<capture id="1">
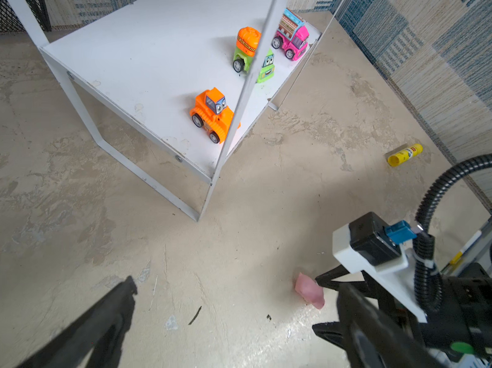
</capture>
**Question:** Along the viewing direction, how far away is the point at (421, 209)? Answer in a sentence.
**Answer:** It's roughly 0.181 metres from the lens.

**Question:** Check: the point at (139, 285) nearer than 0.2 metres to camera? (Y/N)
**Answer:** N

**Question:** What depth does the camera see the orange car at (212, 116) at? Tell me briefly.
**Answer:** About 0.180 metres from the camera.

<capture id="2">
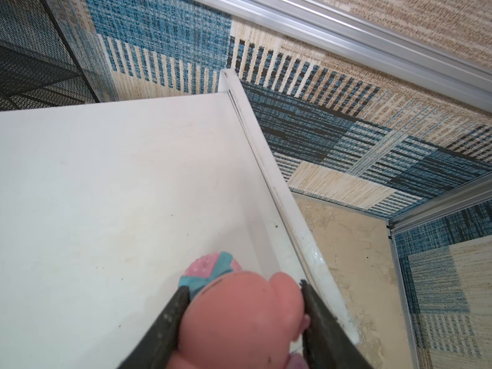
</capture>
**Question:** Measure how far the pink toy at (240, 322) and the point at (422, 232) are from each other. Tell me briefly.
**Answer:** Looks like 0.683 metres.

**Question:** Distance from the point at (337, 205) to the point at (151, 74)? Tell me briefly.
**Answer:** 0.539 metres or so.

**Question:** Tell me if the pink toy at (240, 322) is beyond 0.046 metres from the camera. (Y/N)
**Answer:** Y

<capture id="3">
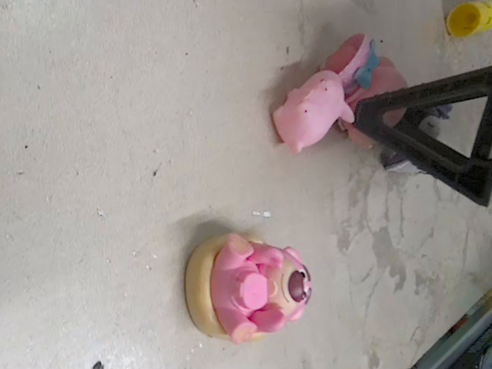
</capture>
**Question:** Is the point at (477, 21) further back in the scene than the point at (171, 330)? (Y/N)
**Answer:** Y

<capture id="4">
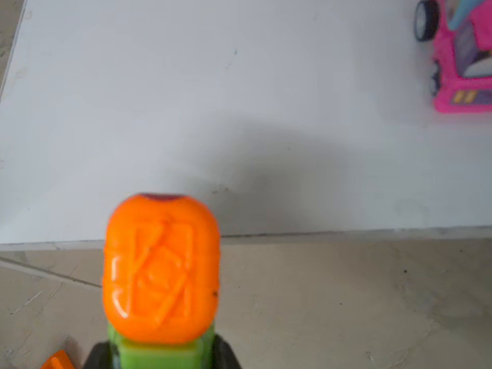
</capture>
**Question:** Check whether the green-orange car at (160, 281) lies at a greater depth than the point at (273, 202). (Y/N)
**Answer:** N

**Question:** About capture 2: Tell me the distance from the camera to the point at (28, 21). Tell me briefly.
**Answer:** Looks like 0.327 metres.

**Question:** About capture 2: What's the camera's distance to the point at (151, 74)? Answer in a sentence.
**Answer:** The camera is 0.377 metres from the point at (151, 74).

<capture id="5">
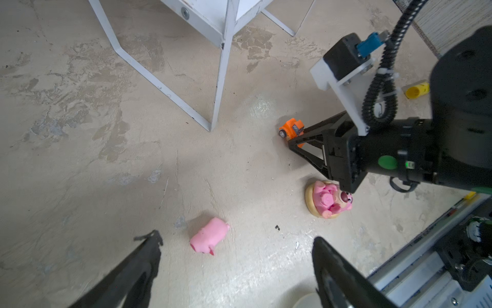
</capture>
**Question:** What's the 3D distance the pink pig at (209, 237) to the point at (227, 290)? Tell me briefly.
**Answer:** 0.074 metres or so.

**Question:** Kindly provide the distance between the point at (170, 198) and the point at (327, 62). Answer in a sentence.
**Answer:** I get 0.243 metres.

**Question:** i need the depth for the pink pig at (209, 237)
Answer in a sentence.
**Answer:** Its depth is about 0.205 metres.

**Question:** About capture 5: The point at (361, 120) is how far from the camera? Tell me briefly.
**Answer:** About 0.170 metres.

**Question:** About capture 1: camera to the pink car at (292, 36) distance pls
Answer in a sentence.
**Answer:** The camera is 0.253 metres from the pink car at (292, 36).

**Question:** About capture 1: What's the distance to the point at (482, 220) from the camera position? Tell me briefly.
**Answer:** Estimated at 0.517 metres.

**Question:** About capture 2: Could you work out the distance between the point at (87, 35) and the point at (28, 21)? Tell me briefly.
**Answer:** 0.089 metres

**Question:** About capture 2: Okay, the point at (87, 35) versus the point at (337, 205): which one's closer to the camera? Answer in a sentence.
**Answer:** The point at (87, 35) is closer to the camera.

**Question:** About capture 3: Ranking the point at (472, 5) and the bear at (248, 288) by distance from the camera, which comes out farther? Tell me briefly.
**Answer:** the point at (472, 5)

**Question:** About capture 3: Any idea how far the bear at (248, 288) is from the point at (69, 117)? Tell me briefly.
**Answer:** Around 0.112 metres.

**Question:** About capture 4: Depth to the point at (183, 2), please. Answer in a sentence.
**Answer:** The point at (183, 2) sits about 0.169 metres away.

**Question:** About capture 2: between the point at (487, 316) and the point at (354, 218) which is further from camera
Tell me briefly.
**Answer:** The point at (354, 218), by depth.

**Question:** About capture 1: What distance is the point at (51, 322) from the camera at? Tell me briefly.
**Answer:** Maybe 0.240 metres.

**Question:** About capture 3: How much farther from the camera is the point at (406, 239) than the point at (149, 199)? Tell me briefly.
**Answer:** Approximately 0.176 metres.

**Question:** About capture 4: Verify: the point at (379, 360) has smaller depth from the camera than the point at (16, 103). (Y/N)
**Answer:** N

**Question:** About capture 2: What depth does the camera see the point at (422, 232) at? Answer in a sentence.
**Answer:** I'd say 0.558 metres.

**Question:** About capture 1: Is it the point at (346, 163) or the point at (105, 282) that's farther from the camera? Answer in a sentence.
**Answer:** That's the point at (346, 163).

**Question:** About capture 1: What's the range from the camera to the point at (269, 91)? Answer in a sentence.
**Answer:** Its depth is about 0.242 metres.

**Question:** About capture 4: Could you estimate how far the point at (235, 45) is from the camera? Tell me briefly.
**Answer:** Maybe 0.155 metres.

